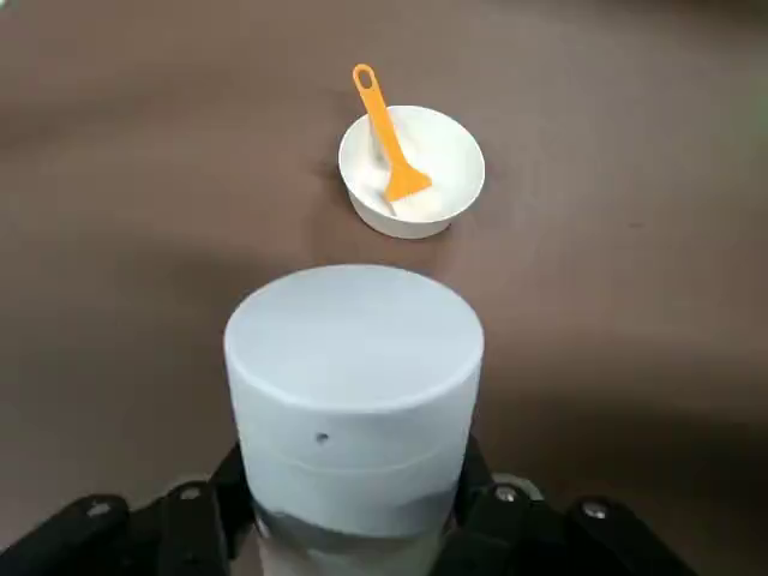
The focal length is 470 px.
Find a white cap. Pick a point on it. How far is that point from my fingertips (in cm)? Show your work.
Where the fingertips would meet: at (361, 445), depth: about 15.6 cm
White cap: at (353, 360), depth: about 9.2 cm
Ahead = object depth - fingertip depth = 9.2 - 15.6 = -6.4 cm
Right of the fingertips: about 0.2 cm
Down from the fingertips: about -3.8 cm
Distance = sqrt(ahead^2 + right^2 + down^2) = sqrt((-6.4)^2 + 0.2^2 + (-3.8)^2) = 7.4 cm
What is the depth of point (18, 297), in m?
0.34
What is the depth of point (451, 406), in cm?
9.1
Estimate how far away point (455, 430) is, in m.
0.10
